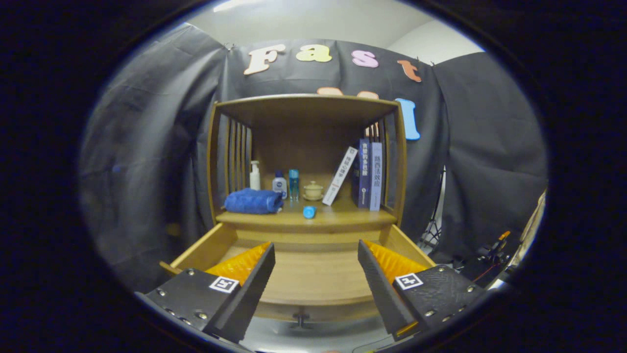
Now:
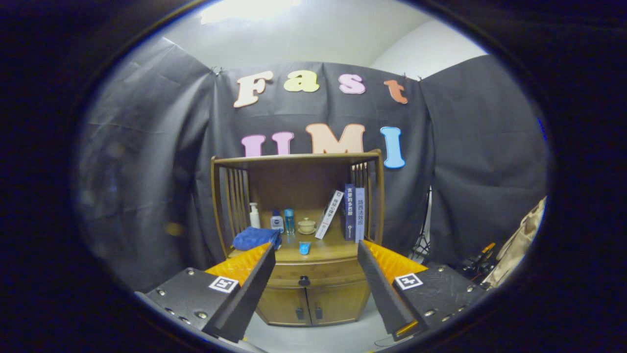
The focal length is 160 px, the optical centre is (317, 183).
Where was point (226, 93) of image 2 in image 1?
[237, 64]
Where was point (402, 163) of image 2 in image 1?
[418, 136]
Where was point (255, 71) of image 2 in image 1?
[268, 45]
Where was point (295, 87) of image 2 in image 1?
[307, 57]
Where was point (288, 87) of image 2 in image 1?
[300, 57]
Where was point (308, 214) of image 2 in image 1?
[315, 178]
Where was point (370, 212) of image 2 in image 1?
[387, 174]
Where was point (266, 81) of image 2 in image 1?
[278, 52]
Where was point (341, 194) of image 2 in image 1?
[354, 151]
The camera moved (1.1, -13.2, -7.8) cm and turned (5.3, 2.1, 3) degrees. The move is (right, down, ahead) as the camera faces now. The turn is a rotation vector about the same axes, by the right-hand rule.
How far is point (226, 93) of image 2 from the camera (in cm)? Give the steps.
Match in image 1: (237, 64)
Lens distortion: too large to triangulate
Estimated depth: about 83.8 cm
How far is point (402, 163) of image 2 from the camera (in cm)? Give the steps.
Match in image 1: (418, 136)
Lens distortion: too large to triangulate
Estimated depth: about 92.1 cm
